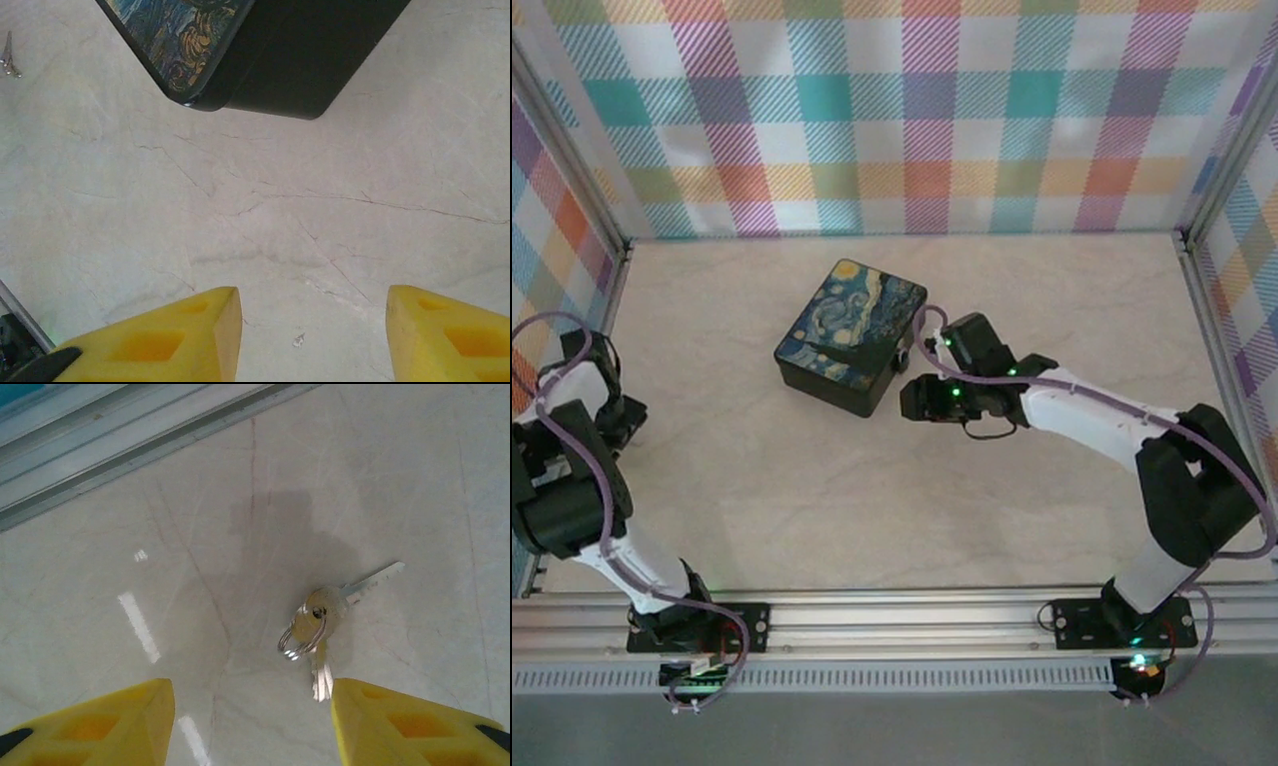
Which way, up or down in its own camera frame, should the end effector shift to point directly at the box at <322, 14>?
up
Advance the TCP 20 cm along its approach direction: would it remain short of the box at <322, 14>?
no
